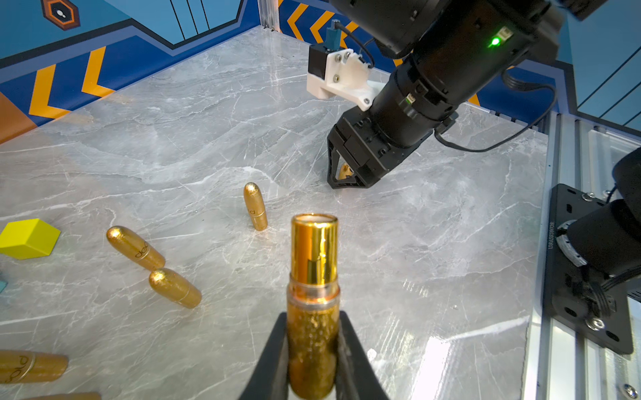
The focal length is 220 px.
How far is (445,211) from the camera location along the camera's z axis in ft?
0.99

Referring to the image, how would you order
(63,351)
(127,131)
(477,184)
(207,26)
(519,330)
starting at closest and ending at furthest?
(63,351) < (519,330) < (477,184) < (127,131) < (207,26)

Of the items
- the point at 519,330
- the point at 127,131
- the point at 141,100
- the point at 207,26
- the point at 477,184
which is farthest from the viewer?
the point at 207,26

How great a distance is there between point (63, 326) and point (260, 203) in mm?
214

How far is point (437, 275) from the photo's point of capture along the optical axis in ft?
0.83

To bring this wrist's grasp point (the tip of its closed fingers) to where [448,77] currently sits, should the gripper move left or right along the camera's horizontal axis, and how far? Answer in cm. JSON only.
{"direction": "right", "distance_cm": 10.0}

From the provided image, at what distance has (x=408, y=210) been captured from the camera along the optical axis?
11.86 inches

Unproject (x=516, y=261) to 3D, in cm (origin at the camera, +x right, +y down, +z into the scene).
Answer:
(24.1, 7.3, 26.7)

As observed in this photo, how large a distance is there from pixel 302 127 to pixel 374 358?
320 mm

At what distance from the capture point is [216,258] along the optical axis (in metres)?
0.26

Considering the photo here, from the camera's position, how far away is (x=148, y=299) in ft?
0.76

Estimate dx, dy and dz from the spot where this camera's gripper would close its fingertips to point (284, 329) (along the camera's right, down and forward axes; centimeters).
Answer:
(-1.0, -1.0, -2.2)

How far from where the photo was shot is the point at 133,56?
1.513ft

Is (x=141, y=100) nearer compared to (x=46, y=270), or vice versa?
(x=46, y=270)

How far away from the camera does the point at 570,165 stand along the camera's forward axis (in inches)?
14.05

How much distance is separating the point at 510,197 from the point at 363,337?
0.28 meters

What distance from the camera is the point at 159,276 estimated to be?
173 mm

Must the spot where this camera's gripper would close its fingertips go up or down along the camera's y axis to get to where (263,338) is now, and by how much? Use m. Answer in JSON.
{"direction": "down", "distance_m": 0.077}

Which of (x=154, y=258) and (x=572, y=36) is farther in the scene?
(x=572, y=36)

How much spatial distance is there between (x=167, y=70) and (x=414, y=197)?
0.54 m

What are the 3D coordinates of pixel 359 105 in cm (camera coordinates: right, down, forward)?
(4.7, -8.6, 23.0)

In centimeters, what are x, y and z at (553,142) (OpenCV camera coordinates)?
(41.4, -8.6, 38.7)

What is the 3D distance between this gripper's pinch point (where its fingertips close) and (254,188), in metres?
0.15

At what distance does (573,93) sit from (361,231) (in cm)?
48.3

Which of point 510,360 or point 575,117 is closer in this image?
point 510,360

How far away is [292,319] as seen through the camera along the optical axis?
0.231 feet

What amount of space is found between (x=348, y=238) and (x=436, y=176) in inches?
6.69
